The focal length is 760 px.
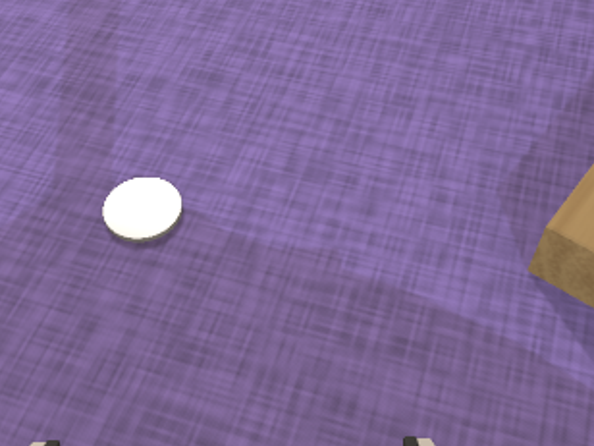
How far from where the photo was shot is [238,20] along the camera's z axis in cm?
29.8

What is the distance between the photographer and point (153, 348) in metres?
0.210

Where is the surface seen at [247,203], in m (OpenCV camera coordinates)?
(-0.016, -0.006, 0.242)

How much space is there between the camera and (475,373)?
0.205 meters

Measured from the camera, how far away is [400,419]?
0.197m

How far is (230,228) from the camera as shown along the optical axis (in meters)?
0.235

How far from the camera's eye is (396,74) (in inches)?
10.93

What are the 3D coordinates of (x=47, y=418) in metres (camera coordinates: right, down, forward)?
(-0.066, 0.052, 0.197)

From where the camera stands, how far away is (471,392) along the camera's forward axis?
7.92 inches

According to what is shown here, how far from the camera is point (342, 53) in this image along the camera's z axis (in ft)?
0.935
